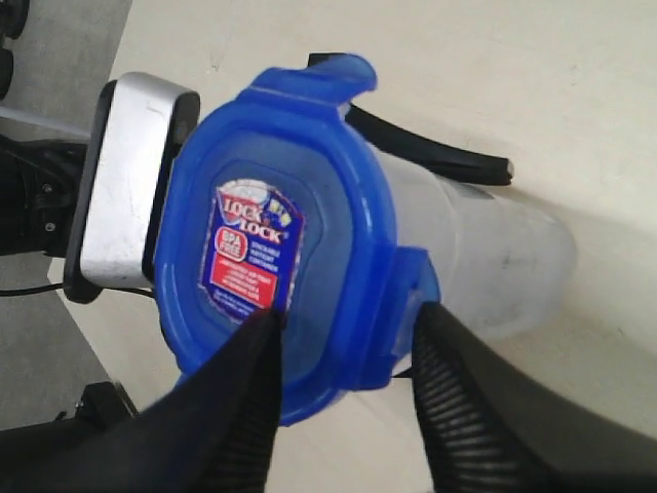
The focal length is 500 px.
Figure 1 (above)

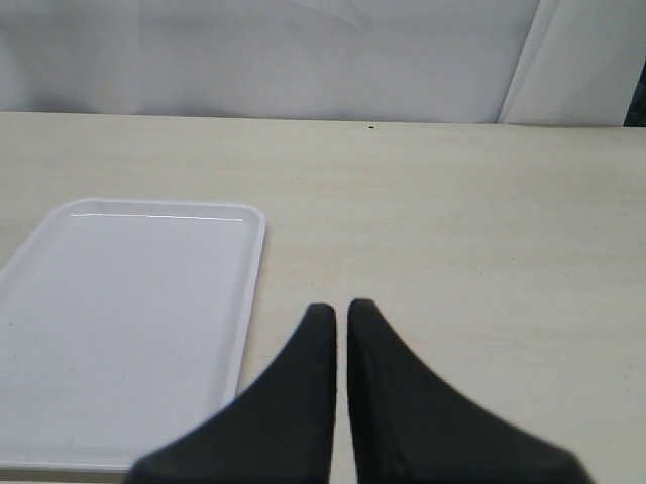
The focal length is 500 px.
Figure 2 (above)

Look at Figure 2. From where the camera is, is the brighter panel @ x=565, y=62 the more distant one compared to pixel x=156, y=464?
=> Yes.
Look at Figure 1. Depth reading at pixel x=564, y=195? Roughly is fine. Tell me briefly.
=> Close to 253 millimeters.
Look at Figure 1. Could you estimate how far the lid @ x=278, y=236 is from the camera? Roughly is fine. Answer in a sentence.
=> Its depth is about 123 millimeters.
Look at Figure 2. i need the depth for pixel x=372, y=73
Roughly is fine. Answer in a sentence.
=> Its depth is about 648 millimeters.
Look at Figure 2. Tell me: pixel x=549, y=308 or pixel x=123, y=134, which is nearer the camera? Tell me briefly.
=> Pixel x=549, y=308, I think.
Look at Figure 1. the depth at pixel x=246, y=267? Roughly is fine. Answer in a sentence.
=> Its depth is about 131 millimeters.
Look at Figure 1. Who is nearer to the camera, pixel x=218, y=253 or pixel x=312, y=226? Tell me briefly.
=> pixel x=312, y=226
